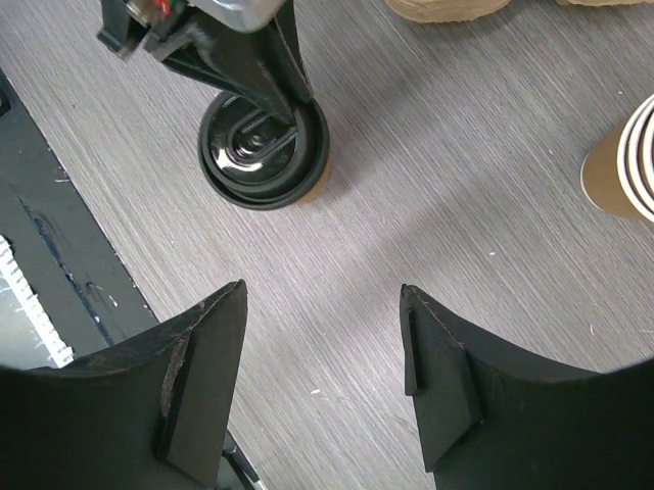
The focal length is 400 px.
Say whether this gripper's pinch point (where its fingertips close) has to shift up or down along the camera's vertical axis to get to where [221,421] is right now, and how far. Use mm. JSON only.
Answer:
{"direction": "down", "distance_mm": 33}

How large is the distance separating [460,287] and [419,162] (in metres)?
0.11

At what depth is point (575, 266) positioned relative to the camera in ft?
1.02

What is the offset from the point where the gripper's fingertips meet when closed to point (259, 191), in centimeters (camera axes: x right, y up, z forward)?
(-4.0, 5.1, 9.9)

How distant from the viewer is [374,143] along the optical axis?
13.34 inches

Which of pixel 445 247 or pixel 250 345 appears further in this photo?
pixel 250 345

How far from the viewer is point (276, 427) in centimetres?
36.9

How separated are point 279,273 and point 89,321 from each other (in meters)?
0.21

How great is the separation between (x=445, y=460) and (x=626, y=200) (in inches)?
8.55

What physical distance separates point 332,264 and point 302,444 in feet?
0.55

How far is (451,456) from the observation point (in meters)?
0.09

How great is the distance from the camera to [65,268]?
407 mm

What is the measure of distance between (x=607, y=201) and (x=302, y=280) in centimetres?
23.8

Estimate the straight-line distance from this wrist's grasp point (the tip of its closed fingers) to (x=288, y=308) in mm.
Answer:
218

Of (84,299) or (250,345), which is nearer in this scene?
(250,345)

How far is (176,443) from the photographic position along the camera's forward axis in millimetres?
82

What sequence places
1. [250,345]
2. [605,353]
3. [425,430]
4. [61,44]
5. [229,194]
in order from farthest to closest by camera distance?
[61,44] > [250,345] > [605,353] > [229,194] > [425,430]

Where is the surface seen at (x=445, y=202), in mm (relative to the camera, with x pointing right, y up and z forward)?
(96, 35, 330)

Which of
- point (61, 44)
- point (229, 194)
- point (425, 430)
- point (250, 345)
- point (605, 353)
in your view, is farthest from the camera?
point (61, 44)

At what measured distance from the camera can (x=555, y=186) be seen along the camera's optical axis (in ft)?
1.02

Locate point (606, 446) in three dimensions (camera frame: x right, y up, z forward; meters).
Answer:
(0.031, -0.022, 0.044)

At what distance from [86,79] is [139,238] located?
0.17 m

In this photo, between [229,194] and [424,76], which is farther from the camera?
[424,76]

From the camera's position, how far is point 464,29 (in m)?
0.32

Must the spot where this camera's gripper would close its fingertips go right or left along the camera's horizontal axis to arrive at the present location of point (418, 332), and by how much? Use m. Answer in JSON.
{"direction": "right", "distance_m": 0.029}

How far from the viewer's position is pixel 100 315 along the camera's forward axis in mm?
402

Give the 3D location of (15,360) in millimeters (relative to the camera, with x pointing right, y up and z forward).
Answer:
(-333, -124, 422)
